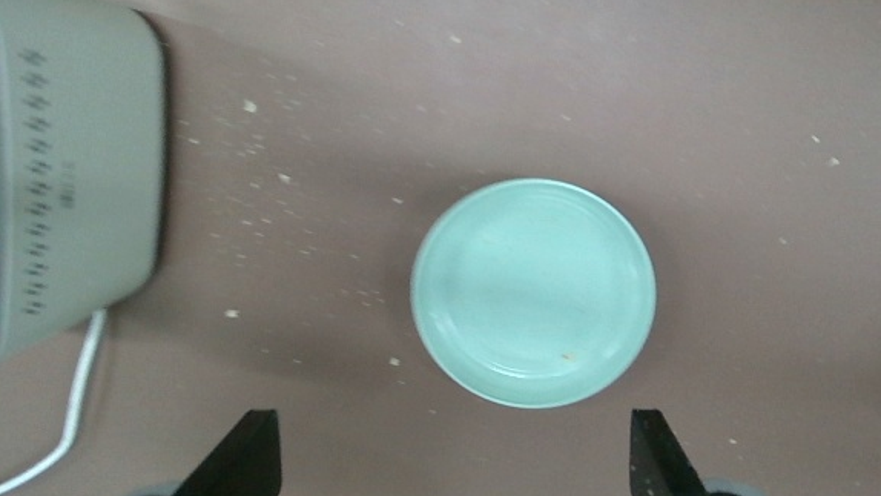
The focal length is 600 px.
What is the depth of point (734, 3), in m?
0.465
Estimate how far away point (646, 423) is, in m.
0.145
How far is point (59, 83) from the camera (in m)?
0.369
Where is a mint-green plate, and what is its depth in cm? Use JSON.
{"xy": [536, 289], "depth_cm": 50.9}
